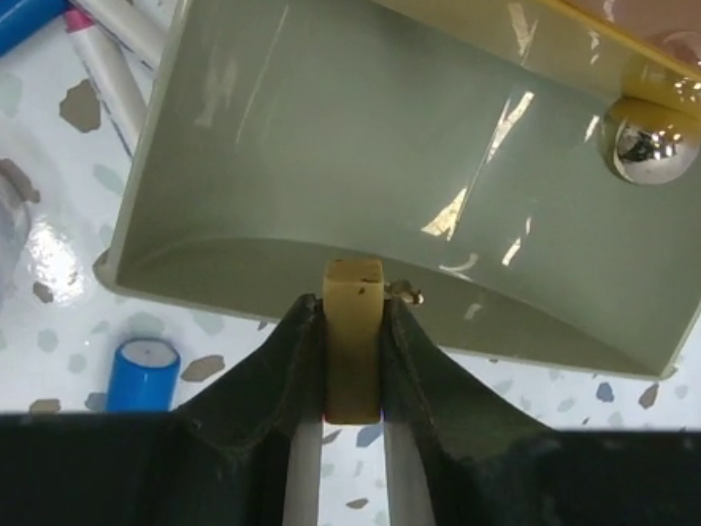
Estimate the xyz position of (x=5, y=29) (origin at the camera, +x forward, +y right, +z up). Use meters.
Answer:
(0.201, -0.114, 0.077)

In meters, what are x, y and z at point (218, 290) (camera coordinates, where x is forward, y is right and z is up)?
(0.187, -0.039, -0.008)

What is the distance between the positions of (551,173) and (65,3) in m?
0.217

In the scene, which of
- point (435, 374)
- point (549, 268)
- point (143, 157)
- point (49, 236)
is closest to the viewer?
point (435, 374)

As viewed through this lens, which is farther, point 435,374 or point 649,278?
point 649,278

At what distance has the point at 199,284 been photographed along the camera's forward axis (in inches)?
7.38

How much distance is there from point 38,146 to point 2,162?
0.047 feet

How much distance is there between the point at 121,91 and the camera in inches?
8.85

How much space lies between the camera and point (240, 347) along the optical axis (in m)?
0.295

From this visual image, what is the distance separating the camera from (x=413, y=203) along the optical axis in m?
0.290

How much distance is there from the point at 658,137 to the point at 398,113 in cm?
14.3

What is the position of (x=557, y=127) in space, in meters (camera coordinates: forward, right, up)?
(0.289, 0.097, 0.064)

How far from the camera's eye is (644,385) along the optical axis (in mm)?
400

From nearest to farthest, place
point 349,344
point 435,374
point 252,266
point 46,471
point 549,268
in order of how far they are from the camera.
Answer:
point 46,471, point 435,374, point 349,344, point 252,266, point 549,268

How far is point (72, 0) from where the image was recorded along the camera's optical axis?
20.3 cm

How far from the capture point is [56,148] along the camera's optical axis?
233 millimetres

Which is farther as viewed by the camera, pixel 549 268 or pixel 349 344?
pixel 549 268

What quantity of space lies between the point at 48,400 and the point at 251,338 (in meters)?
0.091

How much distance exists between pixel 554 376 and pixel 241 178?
227mm

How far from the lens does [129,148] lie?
0.236 m

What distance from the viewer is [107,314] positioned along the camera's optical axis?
26.7cm

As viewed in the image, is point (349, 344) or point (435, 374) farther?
point (349, 344)
